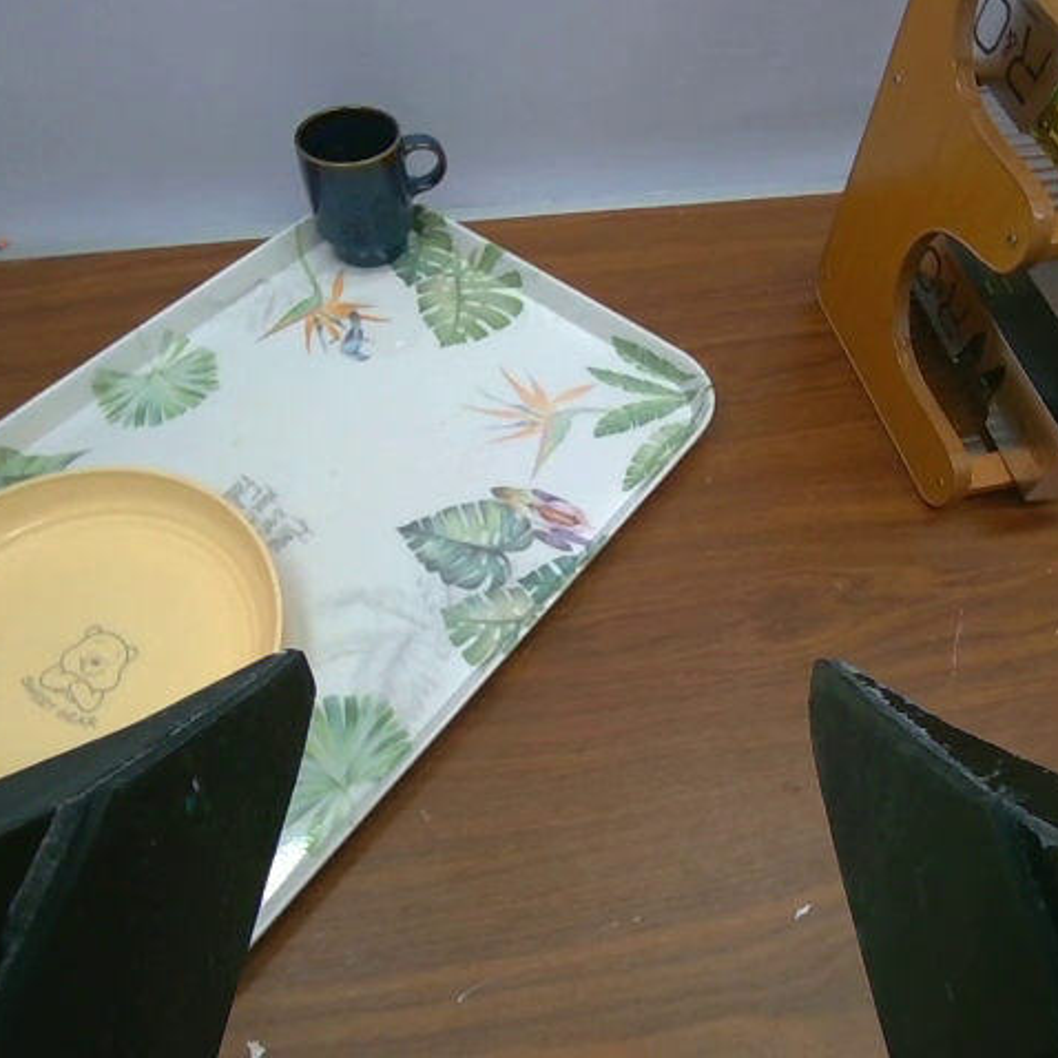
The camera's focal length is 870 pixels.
Would a person facing the camera need to reach to their right to get the yellow plate at (56, 614)? Answer in JSON. -> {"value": "yes"}
If this photo were printed on thin paper and viewed from the front, which side would the dark mug at (353, 149) be on, left or right? Answer in JSON. -> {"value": "left"}
